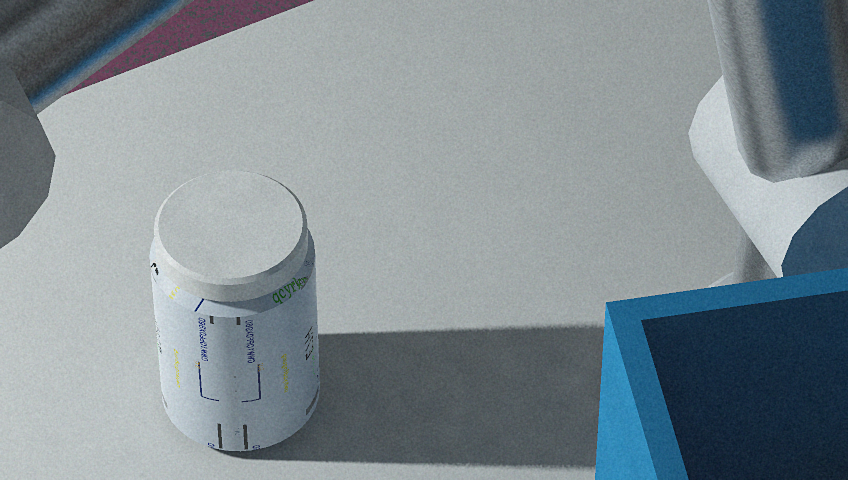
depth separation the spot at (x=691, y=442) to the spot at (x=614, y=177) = 0.29 m
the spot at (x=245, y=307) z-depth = 1.48 m
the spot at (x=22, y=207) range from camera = 1.06 m
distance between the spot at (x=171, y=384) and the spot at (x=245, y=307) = 0.08 m
